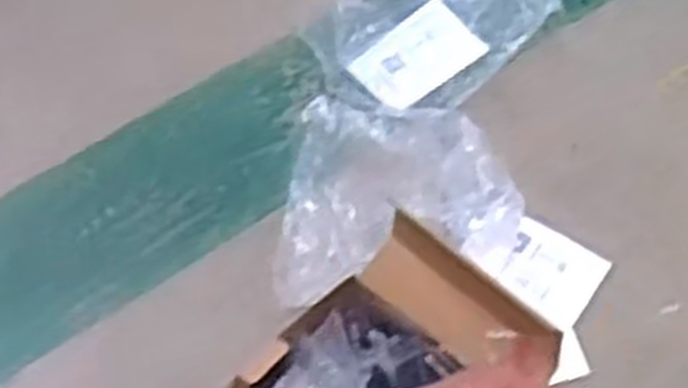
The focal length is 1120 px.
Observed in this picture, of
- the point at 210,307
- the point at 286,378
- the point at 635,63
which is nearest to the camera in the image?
the point at 286,378

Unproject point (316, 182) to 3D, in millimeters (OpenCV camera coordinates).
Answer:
(-22, -9, 887)

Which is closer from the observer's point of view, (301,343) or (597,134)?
(301,343)

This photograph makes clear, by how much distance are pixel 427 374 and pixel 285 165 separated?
0.294 m

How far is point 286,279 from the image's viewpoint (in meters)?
0.860

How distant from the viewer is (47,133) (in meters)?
1.011

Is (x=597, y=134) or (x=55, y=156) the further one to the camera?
(x=55, y=156)

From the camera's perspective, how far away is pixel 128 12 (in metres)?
1.058

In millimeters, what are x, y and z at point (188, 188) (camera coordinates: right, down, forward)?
(-128, -5, 928)

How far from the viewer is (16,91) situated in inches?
40.44

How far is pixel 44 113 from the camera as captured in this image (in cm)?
101.8

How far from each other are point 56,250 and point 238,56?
9.78 inches

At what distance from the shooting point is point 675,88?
35.96 inches

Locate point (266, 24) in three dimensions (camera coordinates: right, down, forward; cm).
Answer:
(-7.2, -15.7, 103.2)

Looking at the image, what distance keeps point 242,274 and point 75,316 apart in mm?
134

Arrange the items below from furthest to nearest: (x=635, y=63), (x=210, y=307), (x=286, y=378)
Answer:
(x=635, y=63)
(x=210, y=307)
(x=286, y=378)

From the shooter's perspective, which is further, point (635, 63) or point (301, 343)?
point (635, 63)

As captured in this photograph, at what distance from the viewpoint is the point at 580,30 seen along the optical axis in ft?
3.220

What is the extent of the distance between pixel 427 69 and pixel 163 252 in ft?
0.869

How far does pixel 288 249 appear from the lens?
0.867 meters

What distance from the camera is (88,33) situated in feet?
3.444

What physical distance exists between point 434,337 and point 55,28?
1.717 feet

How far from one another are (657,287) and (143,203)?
1.357 feet
